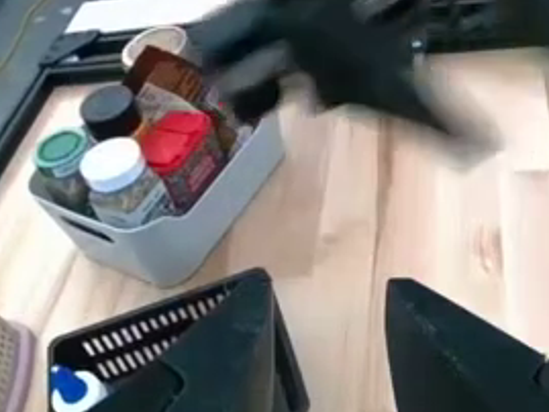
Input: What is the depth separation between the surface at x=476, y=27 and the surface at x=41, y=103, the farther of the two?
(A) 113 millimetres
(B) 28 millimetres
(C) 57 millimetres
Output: A
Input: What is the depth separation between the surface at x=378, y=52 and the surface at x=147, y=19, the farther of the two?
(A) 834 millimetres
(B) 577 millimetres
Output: B
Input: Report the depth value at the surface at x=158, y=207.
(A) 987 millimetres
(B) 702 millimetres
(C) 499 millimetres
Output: C
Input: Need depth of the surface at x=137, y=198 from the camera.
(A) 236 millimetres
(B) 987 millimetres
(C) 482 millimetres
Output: C
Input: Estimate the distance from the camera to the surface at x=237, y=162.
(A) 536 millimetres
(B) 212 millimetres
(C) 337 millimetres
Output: A
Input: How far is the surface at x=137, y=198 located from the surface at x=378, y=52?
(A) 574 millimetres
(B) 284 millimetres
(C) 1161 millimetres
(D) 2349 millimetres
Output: B
